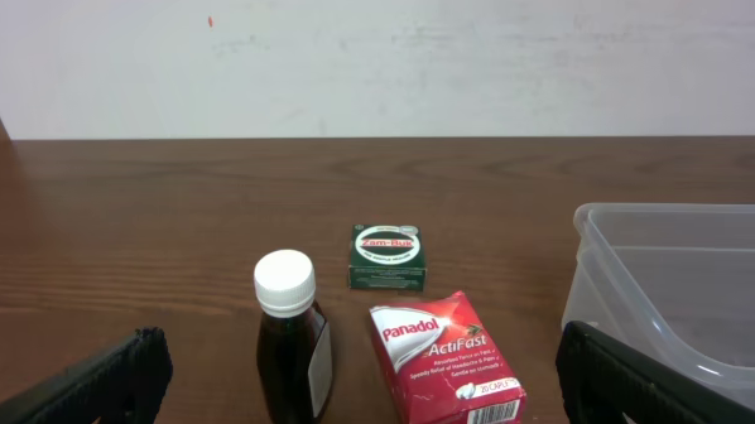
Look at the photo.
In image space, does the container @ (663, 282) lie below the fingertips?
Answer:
No
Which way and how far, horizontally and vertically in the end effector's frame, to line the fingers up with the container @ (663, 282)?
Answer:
Right by 21.2 cm, down by 10.0 cm
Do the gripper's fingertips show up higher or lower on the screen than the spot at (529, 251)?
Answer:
Lower
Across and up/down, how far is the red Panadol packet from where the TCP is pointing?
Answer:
Right by 5.8 cm, down by 12.2 cm
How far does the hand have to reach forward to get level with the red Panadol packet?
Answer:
8.7 cm
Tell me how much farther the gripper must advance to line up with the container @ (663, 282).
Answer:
15.5 cm
